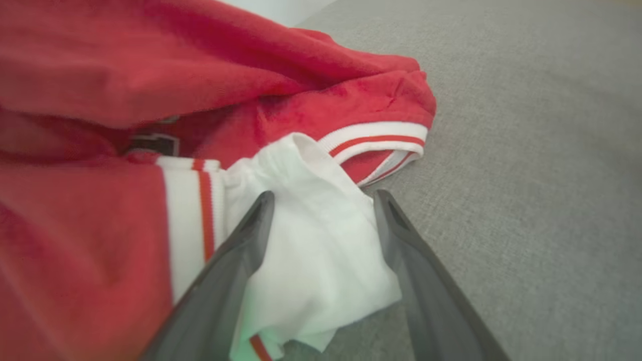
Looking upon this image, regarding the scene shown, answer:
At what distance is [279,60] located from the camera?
12.2 cm

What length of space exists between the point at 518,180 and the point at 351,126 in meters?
0.099

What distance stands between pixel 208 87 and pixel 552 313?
0.571ft

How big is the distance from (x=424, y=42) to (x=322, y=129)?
0.625 feet

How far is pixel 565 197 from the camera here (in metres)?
0.124

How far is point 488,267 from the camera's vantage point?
10.8 cm

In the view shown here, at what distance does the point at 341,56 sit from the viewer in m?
0.131

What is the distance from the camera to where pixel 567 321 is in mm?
93

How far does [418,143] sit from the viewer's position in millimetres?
130

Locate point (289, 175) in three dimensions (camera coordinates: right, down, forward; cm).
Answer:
(-1.4, -0.7, 10.2)

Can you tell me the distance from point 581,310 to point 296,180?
0.428 ft

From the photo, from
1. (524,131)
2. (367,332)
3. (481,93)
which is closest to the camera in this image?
(367,332)

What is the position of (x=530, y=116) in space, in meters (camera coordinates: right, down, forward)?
(0.143, -0.051, 0.161)

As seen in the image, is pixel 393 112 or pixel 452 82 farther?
pixel 452 82

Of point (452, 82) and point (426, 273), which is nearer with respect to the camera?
point (426, 273)

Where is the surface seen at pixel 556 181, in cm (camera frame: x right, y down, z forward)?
(13.1, -0.6, 13.0)

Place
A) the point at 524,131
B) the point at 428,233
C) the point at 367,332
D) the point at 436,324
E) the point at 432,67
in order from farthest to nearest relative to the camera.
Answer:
the point at 432,67, the point at 524,131, the point at 428,233, the point at 367,332, the point at 436,324

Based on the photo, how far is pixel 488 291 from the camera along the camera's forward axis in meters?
0.102

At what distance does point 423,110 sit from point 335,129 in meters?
0.055

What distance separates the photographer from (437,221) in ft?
0.402

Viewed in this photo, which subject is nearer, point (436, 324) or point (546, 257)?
point (436, 324)

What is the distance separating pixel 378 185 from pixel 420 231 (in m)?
0.033

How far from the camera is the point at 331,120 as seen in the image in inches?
4.93
